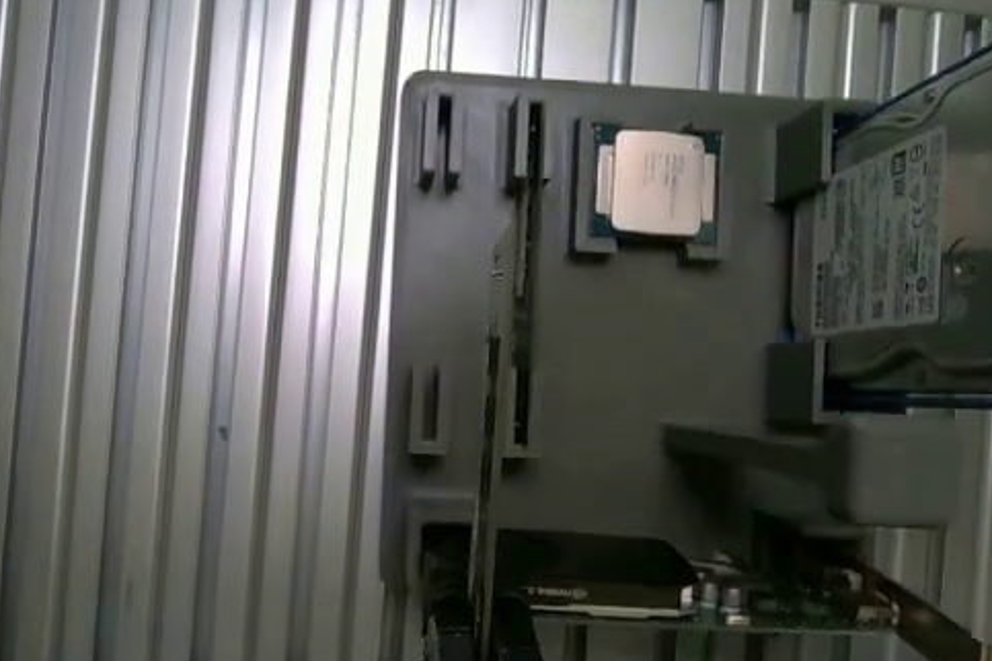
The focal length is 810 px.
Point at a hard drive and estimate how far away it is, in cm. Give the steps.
Pixel: (937, 232)
Edges: (930, 81), (930, 393)
Apparent size = 393 − 81 = 312 px
Actual size ≈ 10.1 cm
Distance = focal length × actual size / apparent size = 810 × 10.1 / 312 = 26.2 cm
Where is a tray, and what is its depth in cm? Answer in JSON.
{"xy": [639, 378], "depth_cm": 33.9}
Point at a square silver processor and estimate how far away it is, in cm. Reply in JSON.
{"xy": [660, 185], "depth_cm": 32.7}
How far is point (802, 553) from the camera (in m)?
0.308
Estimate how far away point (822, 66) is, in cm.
35.4
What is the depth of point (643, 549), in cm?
30.0
